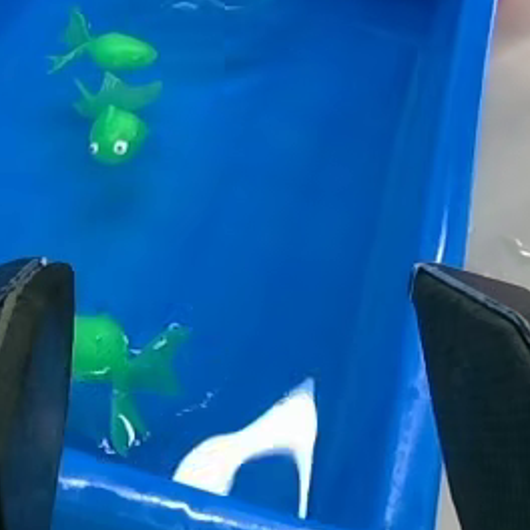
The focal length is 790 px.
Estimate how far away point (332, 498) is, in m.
0.163
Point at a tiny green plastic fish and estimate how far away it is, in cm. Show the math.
Pixel: (119, 129)
Opposite edges: (79, 112), (148, 126)
Apparent size = sqrt((148 - 79)**2 + (126 - 112)**2) = 70 px
Real size ~ 2.2 cm
Depth = focal length * real size / apparent size = 790 * 2.2 / 70 = 24.8 cm
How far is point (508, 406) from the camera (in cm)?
7.1
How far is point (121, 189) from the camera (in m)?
0.222
